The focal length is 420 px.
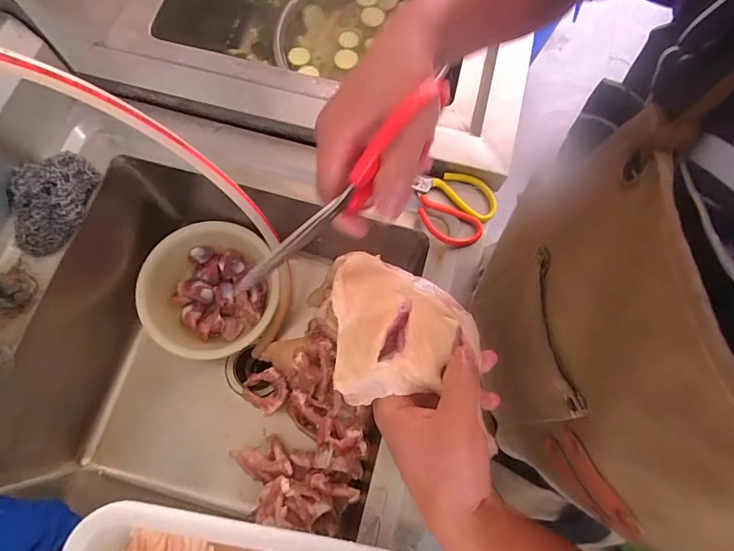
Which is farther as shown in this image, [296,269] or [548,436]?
[296,269]

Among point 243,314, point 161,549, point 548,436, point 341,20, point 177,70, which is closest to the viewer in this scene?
point 548,436

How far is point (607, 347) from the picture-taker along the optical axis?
0.240 m

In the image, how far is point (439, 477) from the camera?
0.259 metres

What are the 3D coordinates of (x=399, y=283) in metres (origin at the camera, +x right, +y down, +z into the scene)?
(0.023, 0.005, 0.297)

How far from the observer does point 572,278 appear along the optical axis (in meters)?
0.269

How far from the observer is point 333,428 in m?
0.700

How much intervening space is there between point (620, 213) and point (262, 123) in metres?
0.561

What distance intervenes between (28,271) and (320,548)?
0.550 meters

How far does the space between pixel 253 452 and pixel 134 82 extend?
630 mm

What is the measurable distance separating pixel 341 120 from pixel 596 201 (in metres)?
0.164

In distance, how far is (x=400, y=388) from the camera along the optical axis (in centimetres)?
28.4

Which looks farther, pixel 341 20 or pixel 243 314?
pixel 341 20

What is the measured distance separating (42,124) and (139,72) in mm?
173

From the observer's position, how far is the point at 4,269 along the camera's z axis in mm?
590

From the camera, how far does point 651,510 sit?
0.232 meters

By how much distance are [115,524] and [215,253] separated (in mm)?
487

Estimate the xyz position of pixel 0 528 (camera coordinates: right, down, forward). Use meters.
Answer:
(-0.421, 0.290, 0.486)

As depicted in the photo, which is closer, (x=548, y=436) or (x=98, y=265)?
(x=548, y=436)

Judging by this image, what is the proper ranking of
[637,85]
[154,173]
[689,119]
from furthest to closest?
[154,173], [637,85], [689,119]

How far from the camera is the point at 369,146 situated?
0.263m

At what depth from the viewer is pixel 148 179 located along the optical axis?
70.8cm

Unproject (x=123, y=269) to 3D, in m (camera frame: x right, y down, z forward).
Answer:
(-0.527, -0.012, 0.917)
